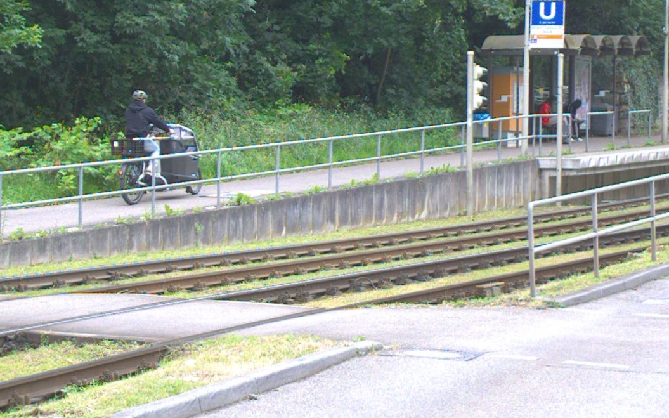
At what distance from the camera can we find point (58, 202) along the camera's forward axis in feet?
94.5

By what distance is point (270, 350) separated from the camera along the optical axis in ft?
52.0

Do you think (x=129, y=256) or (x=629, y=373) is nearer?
(x=629, y=373)

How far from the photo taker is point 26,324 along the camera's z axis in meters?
18.2

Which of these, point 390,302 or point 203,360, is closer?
point 203,360

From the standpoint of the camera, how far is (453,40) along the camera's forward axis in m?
53.8

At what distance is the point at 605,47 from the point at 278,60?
38.8ft

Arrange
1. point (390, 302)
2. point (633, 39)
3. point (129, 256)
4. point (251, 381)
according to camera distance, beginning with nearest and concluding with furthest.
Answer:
1. point (251, 381)
2. point (390, 302)
3. point (129, 256)
4. point (633, 39)

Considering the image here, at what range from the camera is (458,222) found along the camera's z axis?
39173mm

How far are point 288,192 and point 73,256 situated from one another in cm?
671

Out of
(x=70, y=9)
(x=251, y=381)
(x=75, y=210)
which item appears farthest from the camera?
(x=70, y=9)

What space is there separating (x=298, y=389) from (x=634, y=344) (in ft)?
12.9

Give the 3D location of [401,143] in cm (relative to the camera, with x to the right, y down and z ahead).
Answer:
(143, -140, 4640)

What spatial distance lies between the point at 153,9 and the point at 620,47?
19229mm

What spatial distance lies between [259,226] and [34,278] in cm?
930

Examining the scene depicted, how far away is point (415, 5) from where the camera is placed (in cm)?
4765

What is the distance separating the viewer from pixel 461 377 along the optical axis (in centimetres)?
1508

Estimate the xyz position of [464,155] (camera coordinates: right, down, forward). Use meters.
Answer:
(2.83, -1.16, 47.45)

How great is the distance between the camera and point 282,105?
151 feet

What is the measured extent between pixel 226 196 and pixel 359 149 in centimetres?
946

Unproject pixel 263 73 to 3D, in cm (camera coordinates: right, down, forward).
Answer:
(-153, -287, 4654)

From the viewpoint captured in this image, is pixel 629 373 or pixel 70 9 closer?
pixel 629 373

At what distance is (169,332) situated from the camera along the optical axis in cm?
1788
